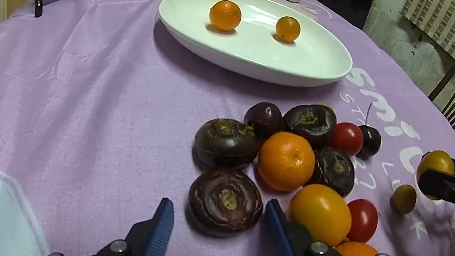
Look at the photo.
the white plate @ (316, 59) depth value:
27.5cm
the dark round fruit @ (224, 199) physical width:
3.9cm
